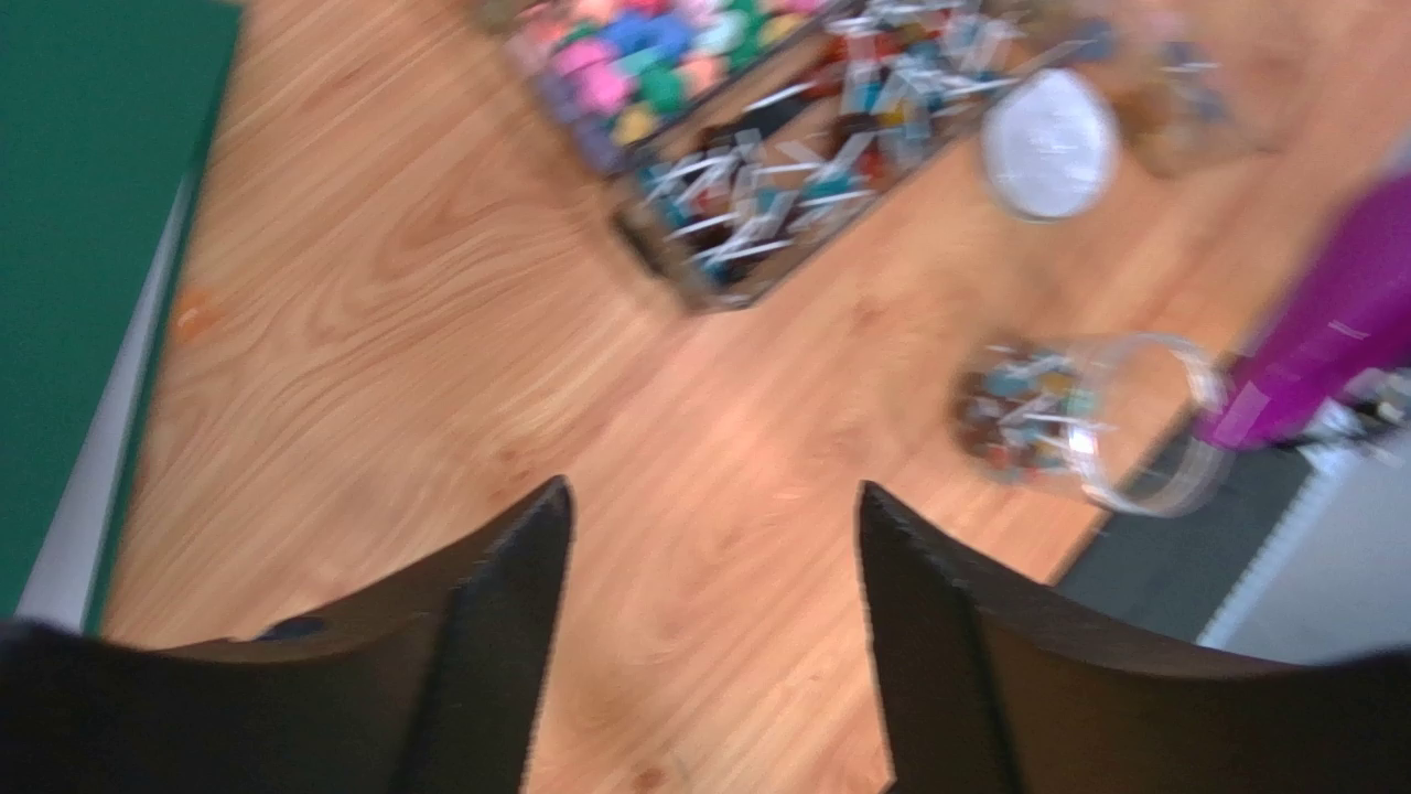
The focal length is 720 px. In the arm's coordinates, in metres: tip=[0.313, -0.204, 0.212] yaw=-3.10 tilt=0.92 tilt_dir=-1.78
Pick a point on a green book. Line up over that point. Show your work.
Green book: pixel (115, 64)
Spot straight below the gripper: (584, 444)
Gap right in the picture: about -0.174 m
Gap up in the picture: about 0.141 m
Picture right, in the arm's axes = (cos(yaw), sin(yaw)) = (cos(-3.10), sin(-3.10)) = (-0.999, -0.042)
Picture up, in the arm's axes = (-sin(yaw), cos(yaw)) = (0.042, -0.999)
Move = gap right * picture right + gap up * picture up = -0.174 * (-0.999, -0.042) + 0.141 * (0.042, -0.999) = (0.180, -0.134) m
Target = tip + move = (0.313, -0.204) + (0.180, -0.134) = (0.493, -0.338) m
Length of the move = sqrt(0.180^2 + (-0.134)^2) = 0.224 m
Already lined up (within 0.02 m)? 0.224 >= 0.02, so no
